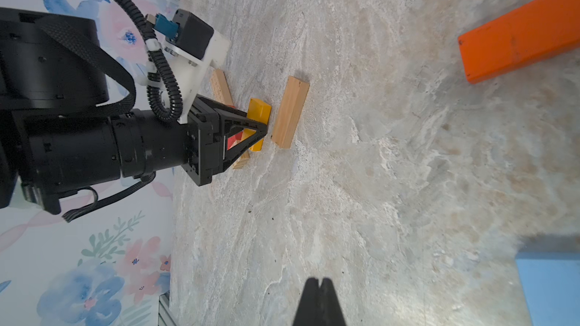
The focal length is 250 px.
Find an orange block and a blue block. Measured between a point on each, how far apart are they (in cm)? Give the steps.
Orange block: at (529, 29), depth ≈ 14.3 cm
Blue block: at (564, 312), depth ≈ 13.0 cm
Offset in the image plane ≈ 14.4 cm
Depth offset = 14.3 − 13.0 = 1.3 cm
Total distance = √(offset in the image plane² + depth offset²) = √(14.4² + 1.3²) = 14.5 cm
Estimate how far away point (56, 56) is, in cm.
16.7
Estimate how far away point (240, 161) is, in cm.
36.0
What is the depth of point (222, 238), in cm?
40.9
